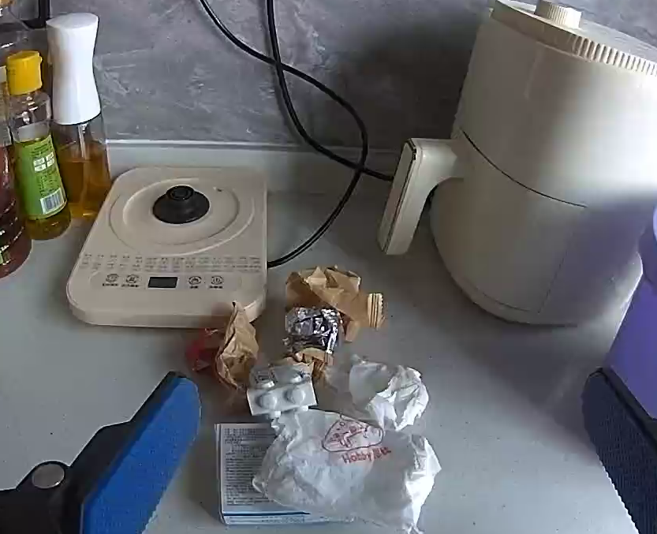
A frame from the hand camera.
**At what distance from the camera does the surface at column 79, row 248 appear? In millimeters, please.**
436 millimeters

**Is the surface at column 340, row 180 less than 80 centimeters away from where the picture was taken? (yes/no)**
Yes

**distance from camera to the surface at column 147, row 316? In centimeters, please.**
35.1 centimeters

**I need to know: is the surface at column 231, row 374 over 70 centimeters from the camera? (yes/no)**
No

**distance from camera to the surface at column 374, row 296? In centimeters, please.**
34.2 centimeters

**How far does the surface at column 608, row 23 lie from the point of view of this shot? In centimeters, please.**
44.9 centimeters

